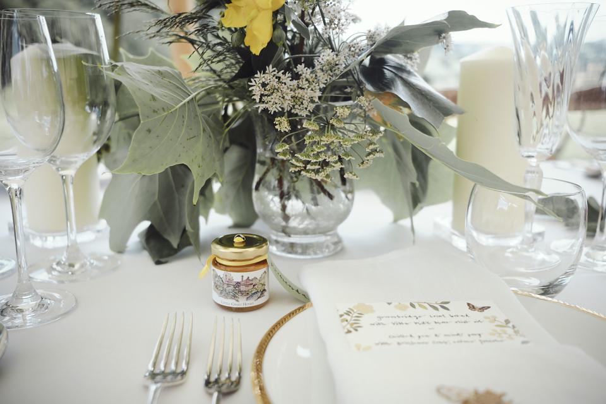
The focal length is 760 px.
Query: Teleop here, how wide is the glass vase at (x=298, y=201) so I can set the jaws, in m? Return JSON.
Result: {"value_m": 0.082}
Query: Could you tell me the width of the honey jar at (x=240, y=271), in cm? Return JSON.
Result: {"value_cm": 3.9}
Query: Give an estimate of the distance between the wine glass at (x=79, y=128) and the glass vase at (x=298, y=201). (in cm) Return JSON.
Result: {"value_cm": 17.8}
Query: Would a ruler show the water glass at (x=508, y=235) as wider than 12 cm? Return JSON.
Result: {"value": false}
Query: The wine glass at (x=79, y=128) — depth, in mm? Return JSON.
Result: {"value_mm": 581}
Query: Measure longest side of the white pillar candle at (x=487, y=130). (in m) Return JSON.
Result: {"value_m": 0.156}
